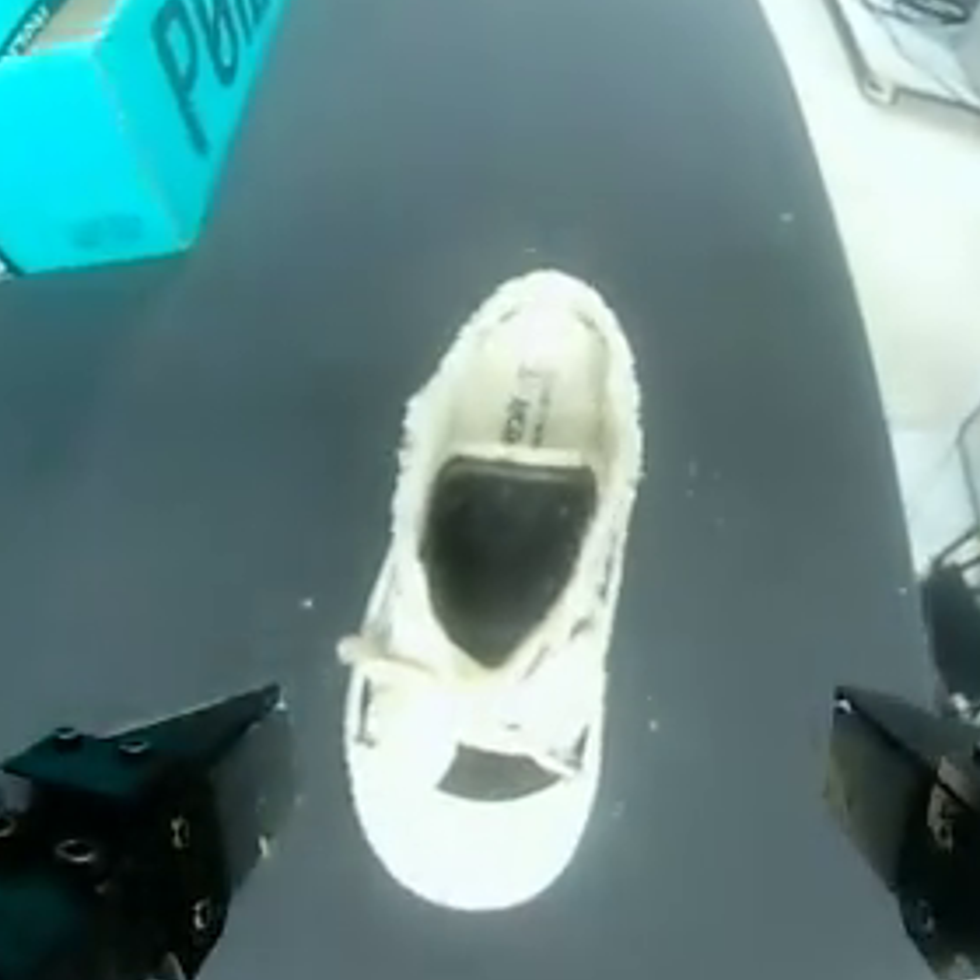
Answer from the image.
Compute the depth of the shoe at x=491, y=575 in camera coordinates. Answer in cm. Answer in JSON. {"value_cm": 24.3}
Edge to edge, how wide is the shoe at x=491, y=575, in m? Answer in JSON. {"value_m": 0.076}
